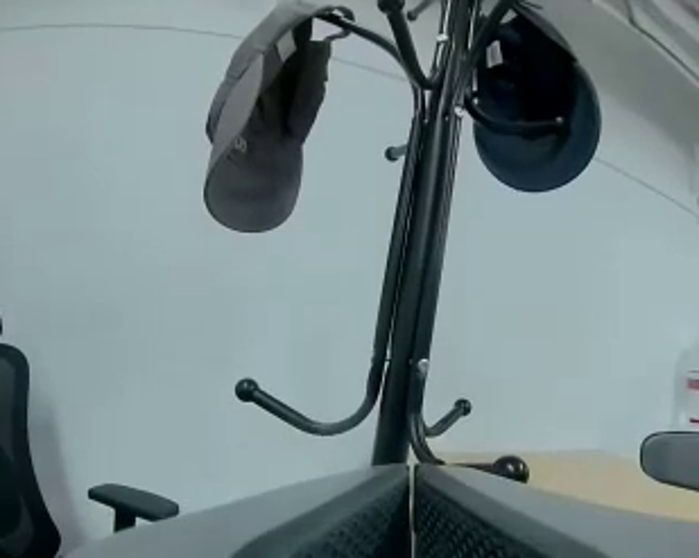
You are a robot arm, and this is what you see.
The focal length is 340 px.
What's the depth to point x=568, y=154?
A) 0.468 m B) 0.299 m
B

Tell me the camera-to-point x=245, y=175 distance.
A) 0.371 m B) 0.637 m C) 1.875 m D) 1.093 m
A

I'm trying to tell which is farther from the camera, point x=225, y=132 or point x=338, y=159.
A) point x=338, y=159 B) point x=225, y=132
A

